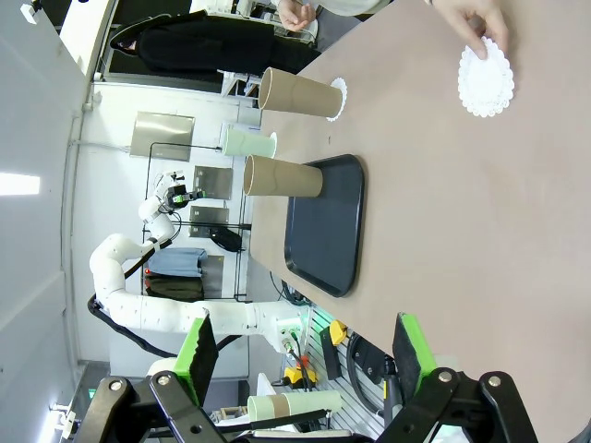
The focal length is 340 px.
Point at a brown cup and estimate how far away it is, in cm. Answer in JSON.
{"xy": [268, 175], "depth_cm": 65.0}
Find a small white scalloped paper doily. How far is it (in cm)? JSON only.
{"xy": [485, 80], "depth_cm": 32.4}
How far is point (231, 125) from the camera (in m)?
4.355
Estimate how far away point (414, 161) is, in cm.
44.7
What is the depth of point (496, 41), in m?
0.289
